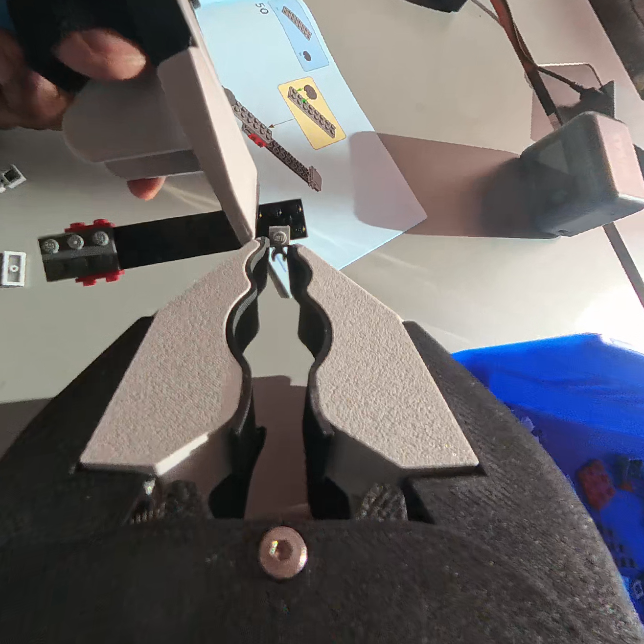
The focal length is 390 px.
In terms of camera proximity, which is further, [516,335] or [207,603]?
[516,335]

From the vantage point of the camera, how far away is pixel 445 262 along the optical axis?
28.3cm

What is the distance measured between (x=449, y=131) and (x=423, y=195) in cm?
7.1

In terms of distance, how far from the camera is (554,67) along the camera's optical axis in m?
0.397

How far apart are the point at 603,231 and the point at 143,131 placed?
0.395 metres

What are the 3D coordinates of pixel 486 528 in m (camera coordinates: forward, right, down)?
(0.064, 0.023, 0.029)

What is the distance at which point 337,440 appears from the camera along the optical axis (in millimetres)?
73

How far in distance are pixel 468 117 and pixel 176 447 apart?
13.90 inches

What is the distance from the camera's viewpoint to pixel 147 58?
0.120 meters

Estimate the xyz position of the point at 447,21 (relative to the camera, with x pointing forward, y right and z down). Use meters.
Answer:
(0.339, 0.111, -0.271)

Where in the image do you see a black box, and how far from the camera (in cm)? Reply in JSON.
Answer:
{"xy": [577, 178], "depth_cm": 29.6}

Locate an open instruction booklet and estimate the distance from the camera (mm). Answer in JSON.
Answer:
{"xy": [272, 40], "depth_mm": 250}

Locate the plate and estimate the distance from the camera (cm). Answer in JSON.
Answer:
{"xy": [180, 237], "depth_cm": 14.5}

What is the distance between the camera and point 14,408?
0.161m

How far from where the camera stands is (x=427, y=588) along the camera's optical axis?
5.3cm

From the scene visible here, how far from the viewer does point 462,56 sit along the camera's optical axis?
33.8 centimetres

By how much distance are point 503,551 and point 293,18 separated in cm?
32.2

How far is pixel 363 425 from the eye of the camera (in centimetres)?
7.5

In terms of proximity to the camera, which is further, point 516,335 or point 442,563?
point 516,335
